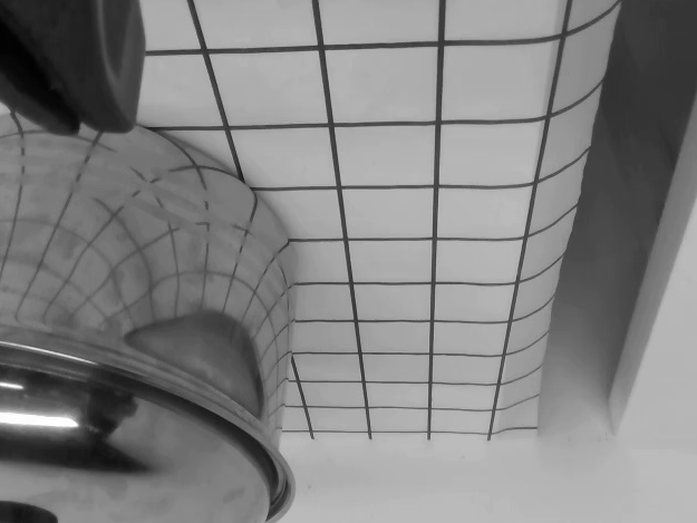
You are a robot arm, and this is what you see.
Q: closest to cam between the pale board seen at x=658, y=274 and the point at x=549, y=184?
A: point at x=549, y=184
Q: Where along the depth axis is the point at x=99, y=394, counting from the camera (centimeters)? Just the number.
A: 23.2
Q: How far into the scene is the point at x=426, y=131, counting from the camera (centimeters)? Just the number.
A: 30.6
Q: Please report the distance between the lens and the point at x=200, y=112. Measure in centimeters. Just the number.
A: 30.3
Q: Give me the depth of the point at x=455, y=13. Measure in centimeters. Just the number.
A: 26.1
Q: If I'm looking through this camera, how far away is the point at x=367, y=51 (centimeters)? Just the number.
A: 27.5
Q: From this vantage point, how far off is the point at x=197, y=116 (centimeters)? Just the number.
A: 30.5
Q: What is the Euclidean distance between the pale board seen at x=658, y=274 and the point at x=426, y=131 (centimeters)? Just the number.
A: 18.3
